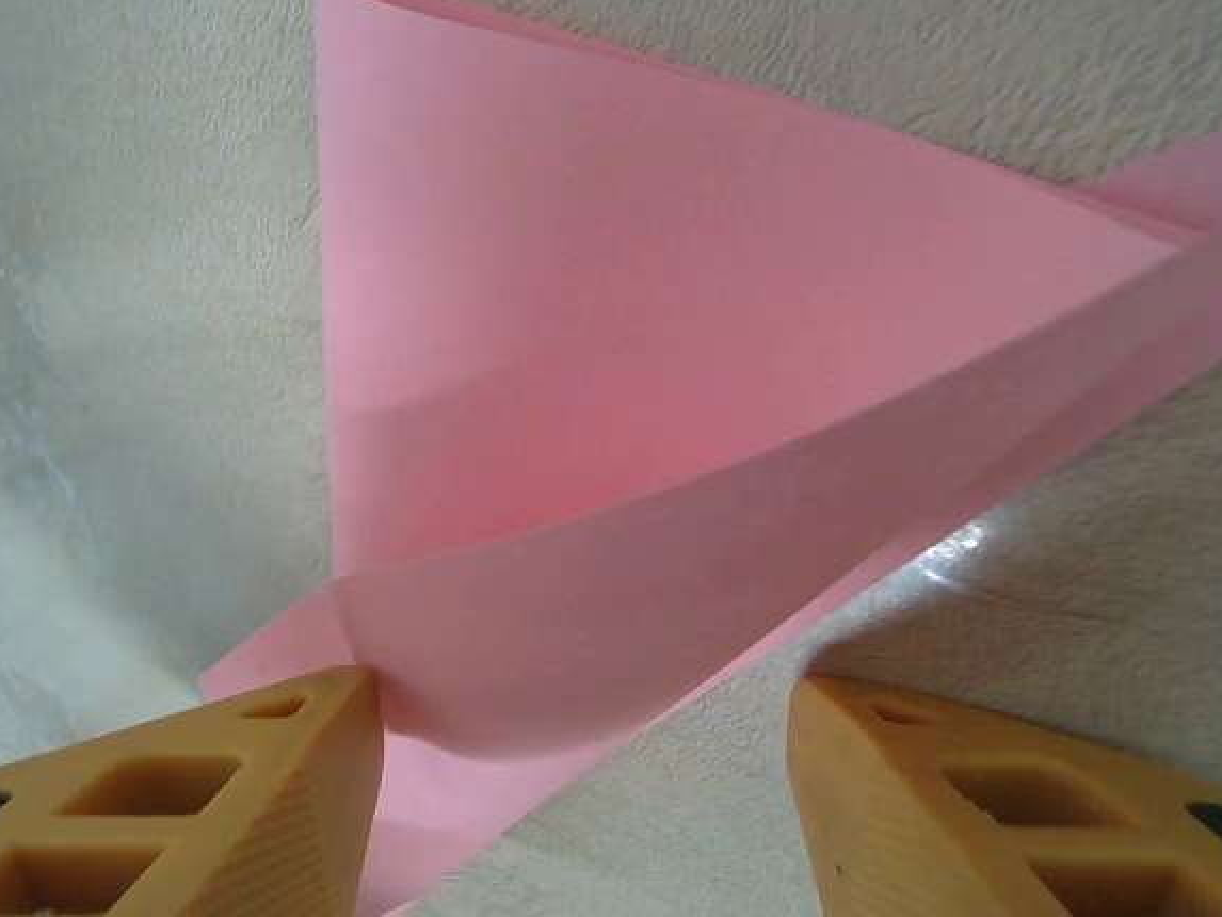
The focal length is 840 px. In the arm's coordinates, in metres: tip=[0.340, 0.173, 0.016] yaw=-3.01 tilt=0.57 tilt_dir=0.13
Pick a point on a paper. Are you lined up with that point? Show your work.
Paper: at (660, 320)
Going straight down, the gripper lands at: (616, 678)
Error right in the image ≈ 0.004 m
Error up in the image ≈ 0.045 m
Image right, in the arm's axes = (cos(yaw), sin(yaw)) = (cos(-3.01), sin(-3.01)) = (-0.991, -0.131)
Image up, in the arm's axes = (-sin(yaw), cos(yaw)) = (0.131, -0.991)
Move = error right * image right + error up * image up = 0.004 * (-0.991, -0.131) + 0.045 * (0.131, -0.991) = (0.002, -0.045) m
Target = tip + move = (0.340, 0.173) + (0.002, -0.045) = (0.342, 0.128) m
Distance to move = sqrt(0.002^2 + (-0.045)^2) = 0.045 m
Lined up (within 0.02 m)? 0.045 >= 0.02, so no
